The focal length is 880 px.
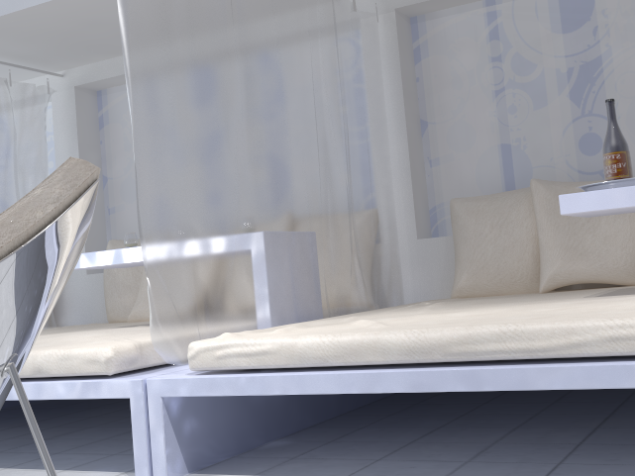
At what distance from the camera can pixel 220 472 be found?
266 centimetres

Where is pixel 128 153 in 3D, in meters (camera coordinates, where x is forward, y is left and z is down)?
(5.54, 1.19, -0.53)

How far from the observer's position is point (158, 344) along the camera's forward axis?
266 centimetres

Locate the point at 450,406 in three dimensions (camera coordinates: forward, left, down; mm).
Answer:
(3513, -528, 668)

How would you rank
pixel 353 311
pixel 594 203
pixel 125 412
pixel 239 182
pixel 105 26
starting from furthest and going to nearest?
pixel 105 26 → pixel 125 412 → pixel 353 311 → pixel 239 182 → pixel 594 203

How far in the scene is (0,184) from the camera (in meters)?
5.01

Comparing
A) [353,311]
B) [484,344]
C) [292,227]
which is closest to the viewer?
[484,344]

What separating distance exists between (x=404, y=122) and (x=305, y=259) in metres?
1.21

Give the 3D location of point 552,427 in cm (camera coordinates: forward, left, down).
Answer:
(289, -77, 62)

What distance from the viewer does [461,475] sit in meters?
2.34

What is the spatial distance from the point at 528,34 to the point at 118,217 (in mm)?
2776

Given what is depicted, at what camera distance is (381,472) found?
96.9 inches

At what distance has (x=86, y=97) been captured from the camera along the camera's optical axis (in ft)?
18.3

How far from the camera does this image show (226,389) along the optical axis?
249 cm

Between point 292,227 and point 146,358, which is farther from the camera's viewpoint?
point 292,227

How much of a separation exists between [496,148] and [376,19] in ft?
2.93

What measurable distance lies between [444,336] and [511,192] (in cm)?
206

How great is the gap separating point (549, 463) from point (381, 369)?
54 cm

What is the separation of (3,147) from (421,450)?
3.35 m

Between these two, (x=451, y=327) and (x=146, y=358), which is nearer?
(x=451, y=327)

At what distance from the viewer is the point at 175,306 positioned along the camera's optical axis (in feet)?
9.08

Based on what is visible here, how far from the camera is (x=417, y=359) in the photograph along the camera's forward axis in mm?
2242
